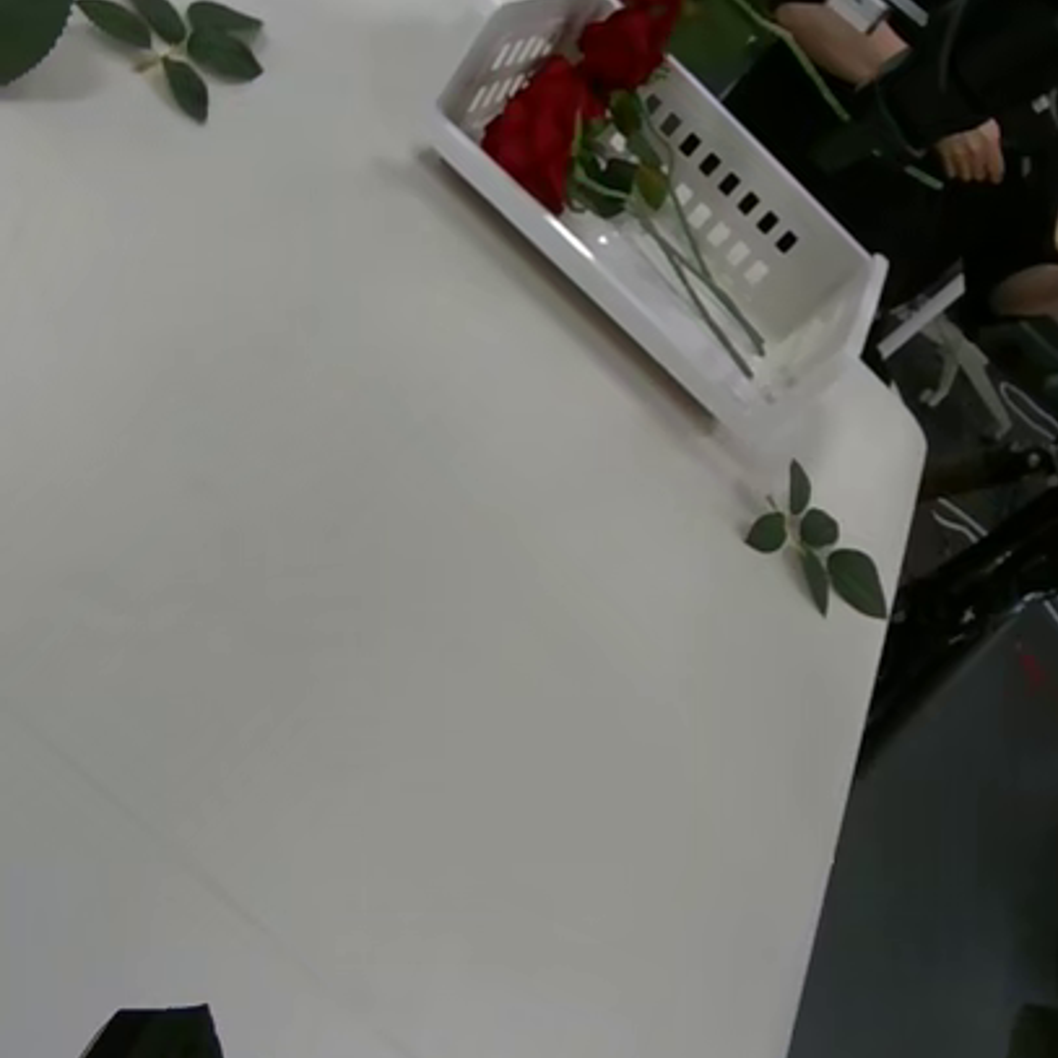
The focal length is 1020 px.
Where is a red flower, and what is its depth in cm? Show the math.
Pixel: (625, 48)
Edge pixels: (583, 57), (665, 42)
Size in pixels = sqrt((665 - 583)^2 + (57 - 42)^2) = 83 px
True size ≈ 6.9 cm
Distance from the camera = focal length * true size / size in pixels = 1020 * 6.9 / 83 = 84.8 cm
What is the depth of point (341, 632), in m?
0.466
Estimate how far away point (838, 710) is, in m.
0.690
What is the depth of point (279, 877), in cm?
38.2
